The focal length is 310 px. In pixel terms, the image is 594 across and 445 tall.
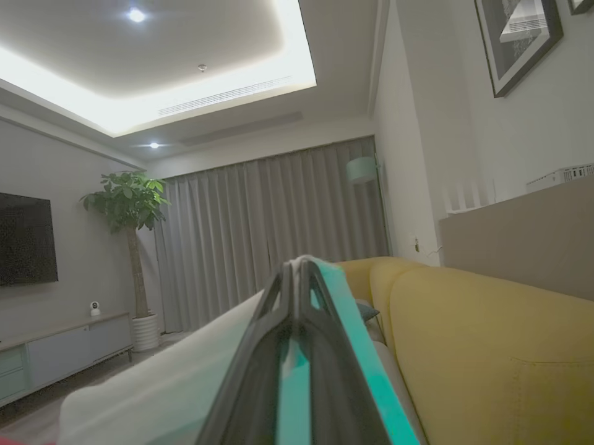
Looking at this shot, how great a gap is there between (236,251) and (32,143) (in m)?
2.276

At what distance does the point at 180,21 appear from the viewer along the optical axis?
2243mm

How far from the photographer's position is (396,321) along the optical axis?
124.6 centimetres

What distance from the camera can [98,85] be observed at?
2.781 m

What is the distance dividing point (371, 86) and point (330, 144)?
891mm

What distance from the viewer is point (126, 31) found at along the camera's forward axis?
2.248 m

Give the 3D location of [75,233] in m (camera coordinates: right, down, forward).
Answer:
(-2.163, 0.104, 2.910)

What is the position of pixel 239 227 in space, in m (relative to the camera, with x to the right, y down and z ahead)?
(-0.739, 0.072, 3.929)

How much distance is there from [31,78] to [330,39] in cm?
248.3

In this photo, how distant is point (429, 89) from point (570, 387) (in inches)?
67.34

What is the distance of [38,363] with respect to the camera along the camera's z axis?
1.976 meters

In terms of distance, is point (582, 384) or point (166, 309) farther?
point (166, 309)

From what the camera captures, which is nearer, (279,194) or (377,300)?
(377,300)

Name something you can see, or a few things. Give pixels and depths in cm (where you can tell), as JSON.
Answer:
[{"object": "potted plant", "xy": [129, 203], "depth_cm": 329.2}, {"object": "cloth", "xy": [162, 383]}]

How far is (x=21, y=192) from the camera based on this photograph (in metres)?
2.484

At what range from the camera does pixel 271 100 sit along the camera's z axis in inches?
127.52

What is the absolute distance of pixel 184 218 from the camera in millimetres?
4079

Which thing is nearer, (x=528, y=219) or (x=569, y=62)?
(x=528, y=219)
